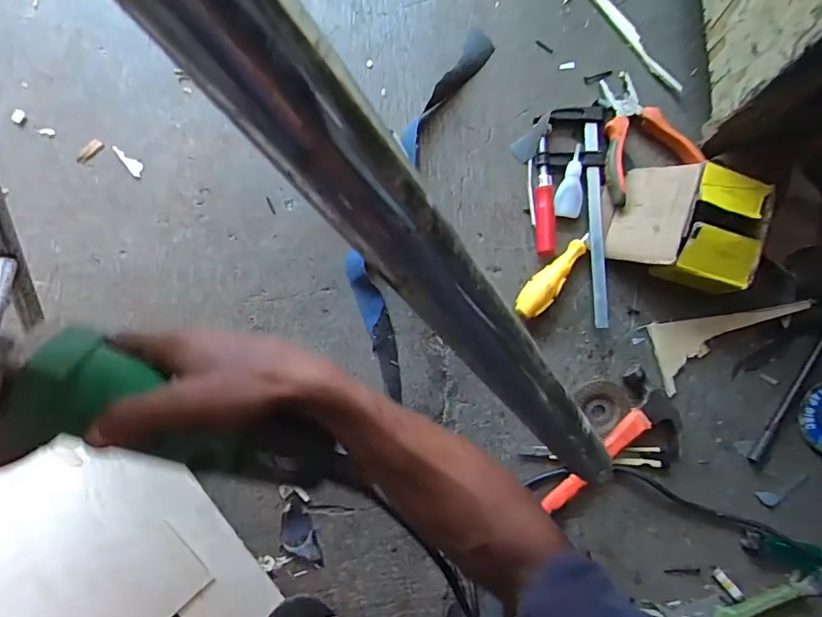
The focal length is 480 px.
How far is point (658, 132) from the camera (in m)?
0.532
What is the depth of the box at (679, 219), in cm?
50.5
